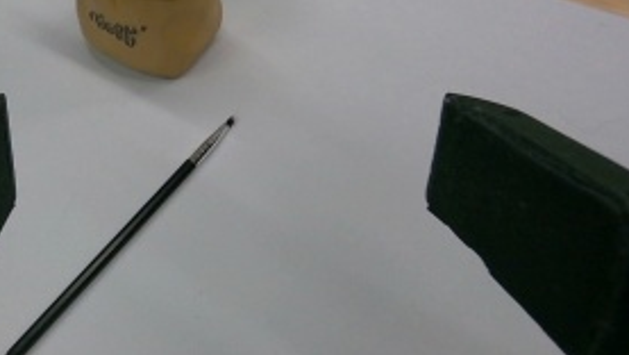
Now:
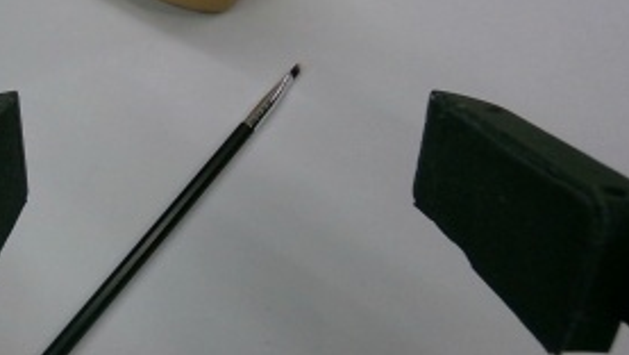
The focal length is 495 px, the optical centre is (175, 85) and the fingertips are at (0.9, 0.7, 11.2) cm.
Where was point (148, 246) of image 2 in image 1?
[110, 251]
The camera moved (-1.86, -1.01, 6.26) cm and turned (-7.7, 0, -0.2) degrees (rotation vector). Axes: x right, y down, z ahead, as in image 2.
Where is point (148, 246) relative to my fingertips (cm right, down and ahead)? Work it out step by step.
Same point in image 1: (110, 251)
Lens distortion: small
Without the rotation = (110, 251) rotated by (7.7, 0, 0.2) degrees = (112, 180)
Shift in y = 180 - 246 = -66 px
Pixels from centre = 180 - 85 = 95 px
Depth = (focal length · move down - pixels from centre · move ahead) / shift = (495 · (-1.01) - 95 · 6.26) / (-66) = (-499.95 - 594.7) / (-66) = -1094.65 / (-66) = 16.6 cm
Right of the camera = (x - centre x) · depth / focal length = (148 - 175) · 16.6 / 495 = -0.9 cm
Down from the camera = (y - centre y) · depth / focal length = (246 - 85) · 16.6 / 495 = 5.4 cm
Offset = (right, down, depth) - fingertips = (-0.9, 5.4, 16.6) - (0.9, 0.7, 11.2) = (-1.8, 4.7, 5.4) cm
Would closing now pinch that exact spot? no
